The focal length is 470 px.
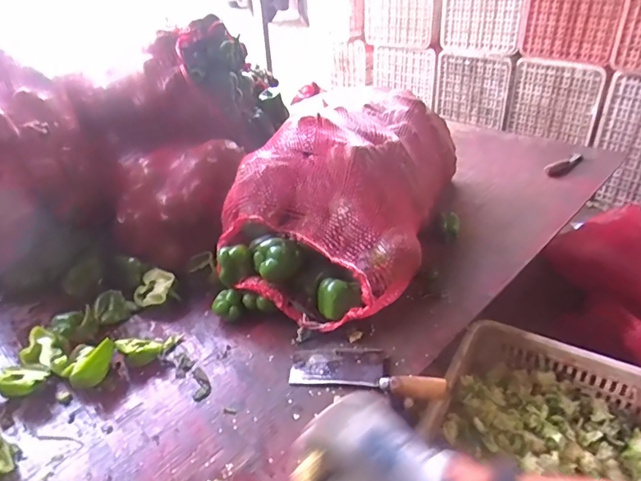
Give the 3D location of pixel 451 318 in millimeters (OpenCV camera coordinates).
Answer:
(259, 154, 942)

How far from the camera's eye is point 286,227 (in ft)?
3.065

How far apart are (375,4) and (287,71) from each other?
66.4cm

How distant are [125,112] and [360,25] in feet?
5.199

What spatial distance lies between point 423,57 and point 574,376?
1579 mm

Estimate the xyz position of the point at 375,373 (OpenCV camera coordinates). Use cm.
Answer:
(9.3, 22.5, 80.4)

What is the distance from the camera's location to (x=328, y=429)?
1.510 ft

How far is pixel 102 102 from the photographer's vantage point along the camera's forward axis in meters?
1.117

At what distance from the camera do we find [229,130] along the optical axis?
48.63 inches

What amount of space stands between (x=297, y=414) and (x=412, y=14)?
1.918 metres

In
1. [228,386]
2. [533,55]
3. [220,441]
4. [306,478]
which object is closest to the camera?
[306,478]

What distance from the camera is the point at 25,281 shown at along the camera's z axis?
102.0 cm

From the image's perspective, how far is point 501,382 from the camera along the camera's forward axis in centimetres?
96.1

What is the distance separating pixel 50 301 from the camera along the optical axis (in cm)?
100.3

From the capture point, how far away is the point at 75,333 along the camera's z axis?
2.923ft

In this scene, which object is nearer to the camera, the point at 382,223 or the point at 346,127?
the point at 382,223

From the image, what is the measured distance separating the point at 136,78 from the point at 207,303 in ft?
1.740

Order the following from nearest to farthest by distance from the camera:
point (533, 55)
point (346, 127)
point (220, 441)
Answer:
1. point (220, 441)
2. point (346, 127)
3. point (533, 55)

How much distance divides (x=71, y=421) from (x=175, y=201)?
459 millimetres

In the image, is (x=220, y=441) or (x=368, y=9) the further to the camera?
(x=368, y=9)

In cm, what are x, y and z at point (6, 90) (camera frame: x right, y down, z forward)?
(-64.1, -30.5, 95.7)

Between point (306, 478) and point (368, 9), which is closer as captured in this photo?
point (306, 478)

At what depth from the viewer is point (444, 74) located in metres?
2.073
